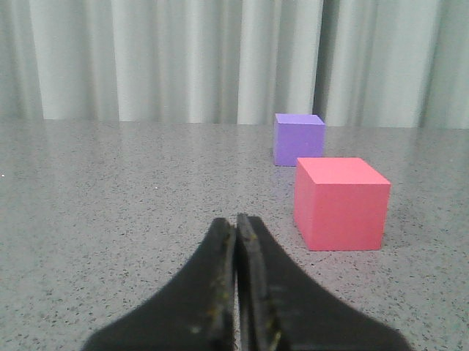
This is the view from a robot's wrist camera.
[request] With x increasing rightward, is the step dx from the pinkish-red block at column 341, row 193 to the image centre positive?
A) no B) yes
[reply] A) no
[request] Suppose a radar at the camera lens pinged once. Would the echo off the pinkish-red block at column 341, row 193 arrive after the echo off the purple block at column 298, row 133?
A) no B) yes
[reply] A) no
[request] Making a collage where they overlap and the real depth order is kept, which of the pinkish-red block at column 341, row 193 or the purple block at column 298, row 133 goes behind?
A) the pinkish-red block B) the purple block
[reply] B) the purple block
